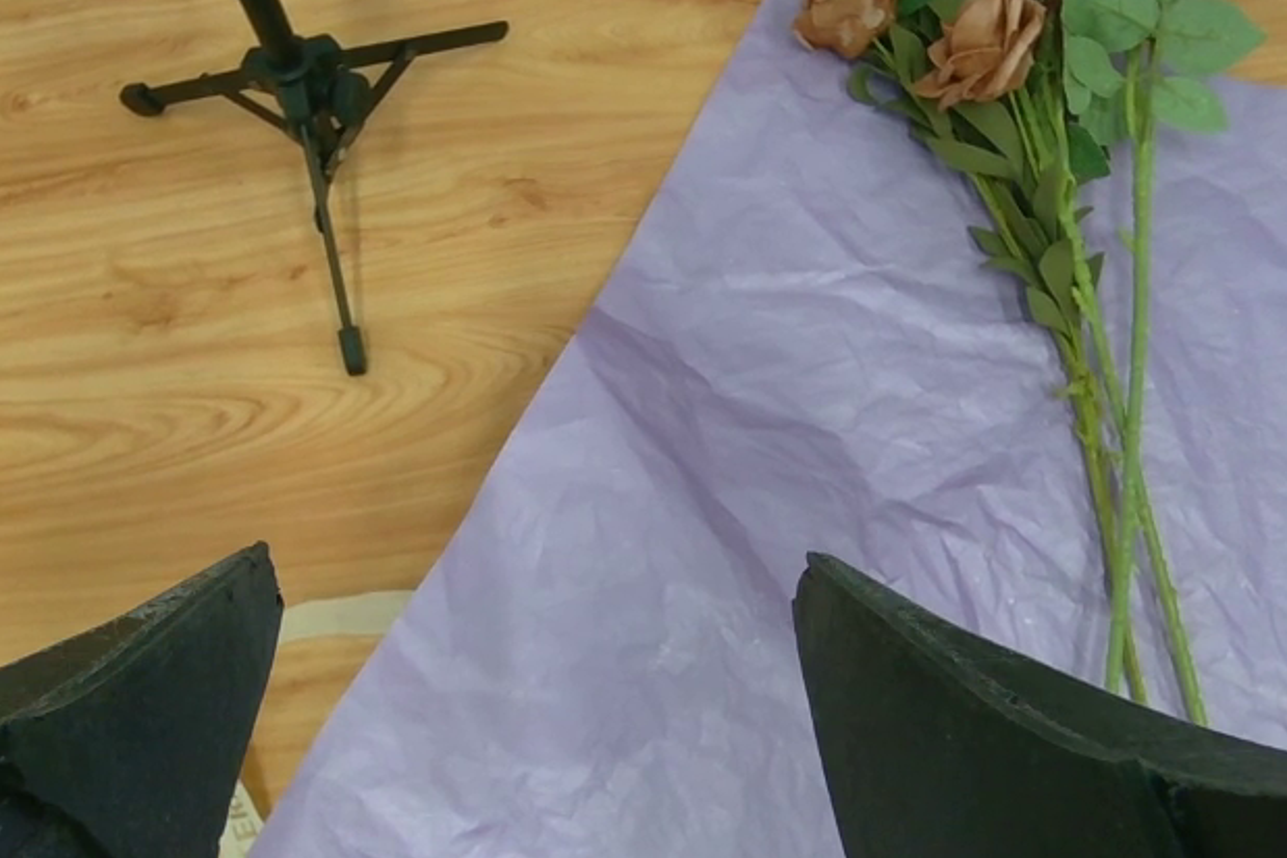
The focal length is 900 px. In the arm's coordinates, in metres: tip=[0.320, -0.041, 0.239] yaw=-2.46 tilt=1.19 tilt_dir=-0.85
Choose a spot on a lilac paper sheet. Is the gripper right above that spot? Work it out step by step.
Lilac paper sheet: at (556, 798)
Spot straight below the gripper: (577, 660)
Gap right in the picture ≈ -0.007 m
Gap up in the picture ≈ -0.046 m
Picture right, in the arm's axes = (cos(yaw), sin(yaw)) = (cos(-2.46), sin(-2.46)) = (-0.777, -0.630)
Picture up, in the arm's axes = (-sin(yaw), cos(yaw)) = (0.630, -0.777)
Move = gap right * picture right + gap up * picture up = -0.007 * (-0.777, -0.630) + (-0.046) * (0.630, -0.777) = (-0.024, 0.040) m
Goal = tip + move = (0.320, -0.041) + (-0.024, 0.040) = (0.296, -0.001) m
Distance to move = sqrt((-0.024)^2 + 0.040^2) = 0.047 m
Lined up (within 0.02 m)? 0.047 >= 0.02, so no
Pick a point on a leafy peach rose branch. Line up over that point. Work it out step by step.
Leafy peach rose branch: at (1038, 55)
Spot straight below the gripper: (577, 660)
Gap right in the picture ≈ 0.189 m
Gap up in the picture ≈ 0.244 m
Picture right, in the arm's axes = (cos(yaw), sin(yaw)) = (cos(-2.46), sin(-2.46)) = (-0.777, -0.630)
Picture up, in the arm's axes = (-sin(yaw), cos(yaw)) = (0.630, -0.777)
Move = gap right * picture right + gap up * picture up = 0.189 * (-0.777, -0.630) + 0.244 * (0.630, -0.777) = (0.007, -0.309) m
Goal = tip + move = (0.320, -0.041) + (0.007, -0.309) = (0.327, -0.350) m
Distance to move = sqrt(0.007^2 + (-0.309)^2) = 0.309 m
Lined up before the move (within 0.02 m)? 0.309 >= 0.02, so no
